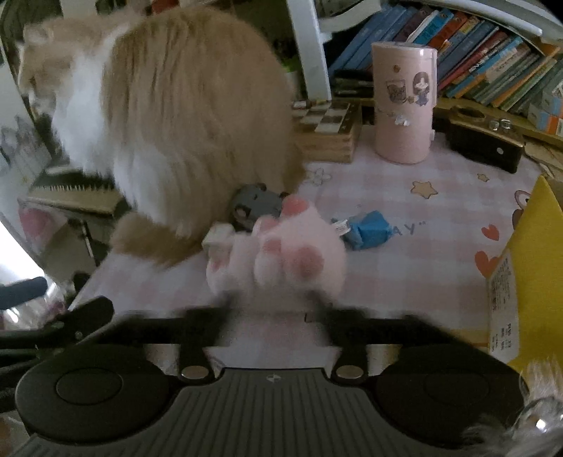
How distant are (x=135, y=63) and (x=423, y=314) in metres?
0.335

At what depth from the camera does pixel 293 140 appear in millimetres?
317

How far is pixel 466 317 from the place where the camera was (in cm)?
16.5

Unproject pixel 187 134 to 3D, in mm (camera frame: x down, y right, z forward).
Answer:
(-87, -73, 210)

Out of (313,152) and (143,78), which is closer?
(143,78)

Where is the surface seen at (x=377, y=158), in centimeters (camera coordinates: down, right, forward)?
(-10.6, 14.8, 33.8)

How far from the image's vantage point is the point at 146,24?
177 mm

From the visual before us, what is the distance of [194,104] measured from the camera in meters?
0.203

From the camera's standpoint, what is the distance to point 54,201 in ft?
1.795

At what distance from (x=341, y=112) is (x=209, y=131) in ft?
0.797

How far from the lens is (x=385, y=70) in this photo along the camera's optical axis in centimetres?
24.8

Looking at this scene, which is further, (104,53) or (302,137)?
(302,137)

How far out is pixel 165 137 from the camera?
20.7cm

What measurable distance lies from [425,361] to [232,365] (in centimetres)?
16.7

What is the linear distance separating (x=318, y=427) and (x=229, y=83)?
0.250 m

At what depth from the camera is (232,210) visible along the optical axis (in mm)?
260

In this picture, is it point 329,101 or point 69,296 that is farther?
point 69,296

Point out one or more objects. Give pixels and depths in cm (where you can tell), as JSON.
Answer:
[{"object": "pink checked tablecloth", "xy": [405, 281], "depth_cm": 20.5}, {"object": "yellow box", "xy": [535, 266]}, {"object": "blue packet", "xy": [368, 231], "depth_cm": 22.6}, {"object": "pink plush paw", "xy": [281, 253]}, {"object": "wooden box", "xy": [327, 137], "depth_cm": 32.8}]
